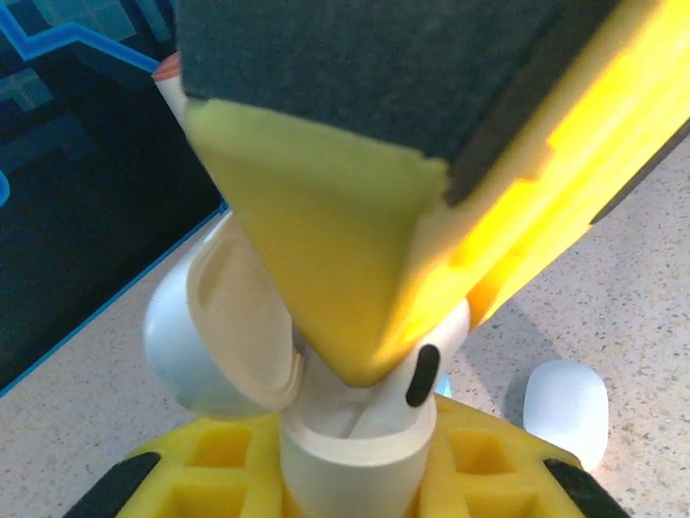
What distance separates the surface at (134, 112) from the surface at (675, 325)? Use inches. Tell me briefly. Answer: 22.9 inches
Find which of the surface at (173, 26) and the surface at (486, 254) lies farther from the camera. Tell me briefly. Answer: The surface at (173, 26) is the more distant one.
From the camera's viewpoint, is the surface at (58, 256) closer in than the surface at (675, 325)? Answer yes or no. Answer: no
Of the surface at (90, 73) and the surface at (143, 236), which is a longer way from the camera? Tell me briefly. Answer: The surface at (143, 236) sits farther back.
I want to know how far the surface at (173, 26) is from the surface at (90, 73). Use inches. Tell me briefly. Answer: Around 5.2 inches.
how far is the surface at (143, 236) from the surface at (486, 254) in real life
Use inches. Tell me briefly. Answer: roughly 22.9 inches
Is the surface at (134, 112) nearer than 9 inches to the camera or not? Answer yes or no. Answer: no
